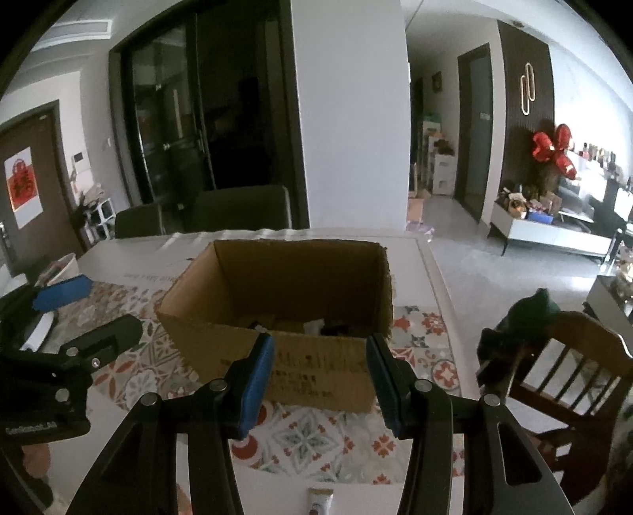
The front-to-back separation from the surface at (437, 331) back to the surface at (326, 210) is one hundred eight centimetres.
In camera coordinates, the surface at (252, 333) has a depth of eighteen centimetres.
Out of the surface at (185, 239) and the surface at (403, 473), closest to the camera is the surface at (403, 473).
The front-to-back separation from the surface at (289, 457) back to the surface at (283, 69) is seventy-eight centimetres.
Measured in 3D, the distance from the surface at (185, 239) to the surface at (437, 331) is seventy-five centimetres.
